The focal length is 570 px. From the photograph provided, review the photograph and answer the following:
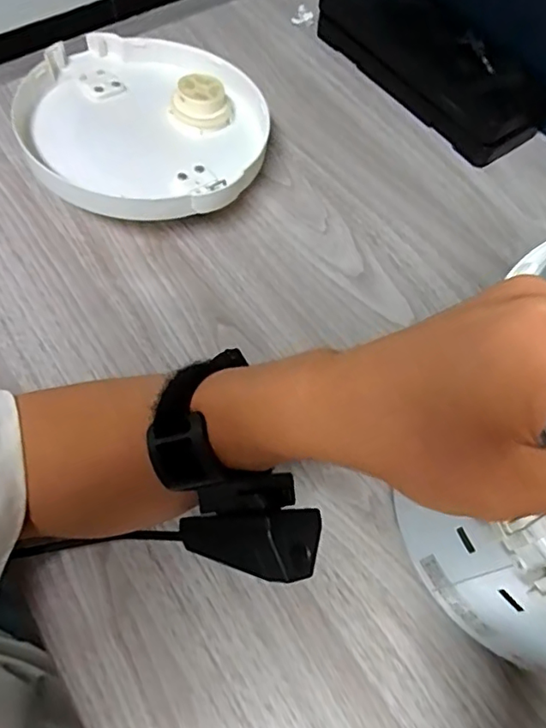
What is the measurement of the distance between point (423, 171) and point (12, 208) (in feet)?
1.22

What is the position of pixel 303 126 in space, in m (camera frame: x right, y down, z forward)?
(0.030, -0.231, 0.552)

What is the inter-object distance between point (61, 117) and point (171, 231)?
142 mm

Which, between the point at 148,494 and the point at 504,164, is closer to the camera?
the point at 148,494

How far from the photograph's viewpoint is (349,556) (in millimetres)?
369

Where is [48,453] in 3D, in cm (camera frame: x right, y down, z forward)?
(-10.8, 4.3, 27.1)

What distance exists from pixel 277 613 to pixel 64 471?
0.17 m

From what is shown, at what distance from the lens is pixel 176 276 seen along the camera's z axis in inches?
18.23

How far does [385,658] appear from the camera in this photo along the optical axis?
0.34m

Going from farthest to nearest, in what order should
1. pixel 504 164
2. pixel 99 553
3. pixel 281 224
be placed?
1. pixel 504 164
2. pixel 281 224
3. pixel 99 553

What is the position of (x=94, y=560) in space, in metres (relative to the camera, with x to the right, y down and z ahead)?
(-0.114, 0.125, 0.359)

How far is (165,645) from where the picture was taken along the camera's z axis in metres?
0.34

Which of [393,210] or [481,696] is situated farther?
[393,210]

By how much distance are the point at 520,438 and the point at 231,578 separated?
24.7 cm

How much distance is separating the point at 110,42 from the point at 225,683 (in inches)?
20.88

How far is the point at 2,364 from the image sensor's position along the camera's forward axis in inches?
16.49

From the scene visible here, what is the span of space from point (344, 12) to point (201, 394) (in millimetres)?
541

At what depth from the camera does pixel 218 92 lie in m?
0.49

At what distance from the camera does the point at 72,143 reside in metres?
0.49

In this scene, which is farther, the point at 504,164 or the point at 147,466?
the point at 504,164

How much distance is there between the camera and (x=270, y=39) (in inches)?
24.58

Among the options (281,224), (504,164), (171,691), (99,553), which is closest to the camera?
(171,691)

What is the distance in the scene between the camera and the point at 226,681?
0.33m
